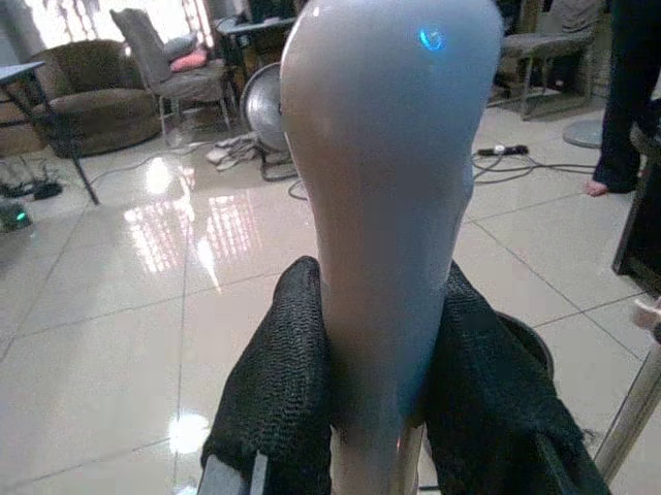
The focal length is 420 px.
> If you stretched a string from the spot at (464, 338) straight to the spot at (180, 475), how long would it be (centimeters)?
roughly 99.8 cm
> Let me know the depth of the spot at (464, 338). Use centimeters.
roughly 6.5 cm
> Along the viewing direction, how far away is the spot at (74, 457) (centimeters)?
roughly 93.8 cm
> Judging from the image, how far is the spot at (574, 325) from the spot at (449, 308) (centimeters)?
roughly 118.3 cm
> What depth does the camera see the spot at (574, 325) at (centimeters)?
roughly 107.3 cm
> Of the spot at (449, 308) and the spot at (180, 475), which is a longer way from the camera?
the spot at (180, 475)
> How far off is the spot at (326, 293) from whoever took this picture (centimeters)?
roughly 6.5 cm
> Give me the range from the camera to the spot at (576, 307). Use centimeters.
roughly 112.1 cm
